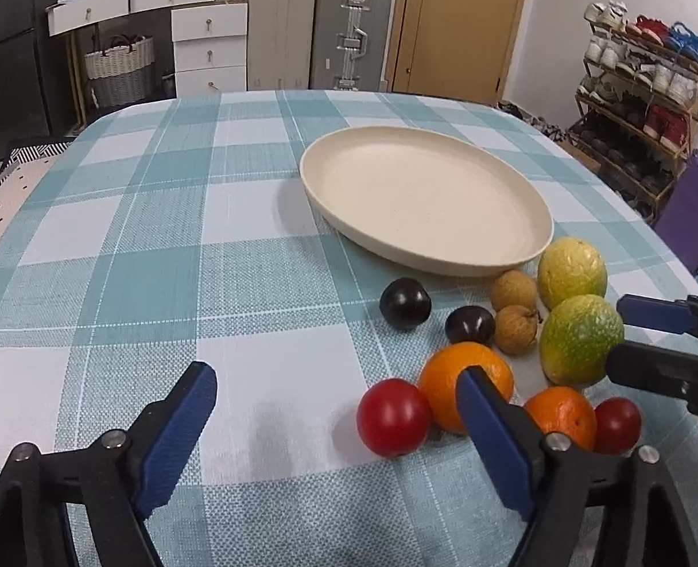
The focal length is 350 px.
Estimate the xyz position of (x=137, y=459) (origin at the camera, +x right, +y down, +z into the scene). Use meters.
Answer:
(-0.046, 0.040, 0.061)

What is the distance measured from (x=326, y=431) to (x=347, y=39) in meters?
1.891

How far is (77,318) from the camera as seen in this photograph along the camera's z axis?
0.176 m

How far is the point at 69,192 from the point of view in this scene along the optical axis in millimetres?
269

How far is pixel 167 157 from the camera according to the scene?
32.6cm

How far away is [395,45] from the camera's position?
1.881 metres

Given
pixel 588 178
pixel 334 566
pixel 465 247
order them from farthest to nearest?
pixel 588 178
pixel 465 247
pixel 334 566

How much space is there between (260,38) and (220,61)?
0.241 metres

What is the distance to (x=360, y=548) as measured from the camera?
0.120m

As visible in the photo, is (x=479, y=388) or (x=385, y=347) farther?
(x=385, y=347)

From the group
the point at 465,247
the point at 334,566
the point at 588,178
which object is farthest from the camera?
the point at 588,178

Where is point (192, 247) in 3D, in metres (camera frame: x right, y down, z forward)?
(-0.112, -0.026, 0.235)

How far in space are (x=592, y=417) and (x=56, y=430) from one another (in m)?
0.273

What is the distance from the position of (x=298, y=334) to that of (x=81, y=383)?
0.131 metres

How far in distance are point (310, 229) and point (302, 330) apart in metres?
0.094

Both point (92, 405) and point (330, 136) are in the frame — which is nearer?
point (92, 405)

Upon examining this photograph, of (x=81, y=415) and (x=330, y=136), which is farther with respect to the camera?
(x=330, y=136)

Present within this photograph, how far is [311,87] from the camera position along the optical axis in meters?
1.714

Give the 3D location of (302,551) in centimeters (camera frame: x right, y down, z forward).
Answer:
(-1.8, 11.3, 11.6)

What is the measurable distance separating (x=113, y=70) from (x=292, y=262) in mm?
1846

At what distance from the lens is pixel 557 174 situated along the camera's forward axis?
1.395 feet

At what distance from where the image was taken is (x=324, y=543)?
12.0 centimetres

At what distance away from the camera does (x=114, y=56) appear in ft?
3.882
